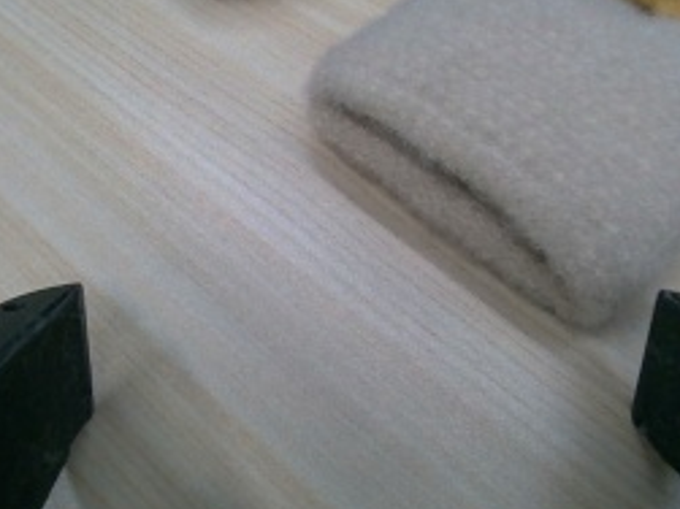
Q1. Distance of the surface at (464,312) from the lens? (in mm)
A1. 107

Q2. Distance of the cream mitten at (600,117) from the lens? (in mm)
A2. 105

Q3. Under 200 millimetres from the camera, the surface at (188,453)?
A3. yep

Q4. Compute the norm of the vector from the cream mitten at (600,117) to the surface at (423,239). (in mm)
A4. 37

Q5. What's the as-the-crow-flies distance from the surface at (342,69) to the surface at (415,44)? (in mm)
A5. 14

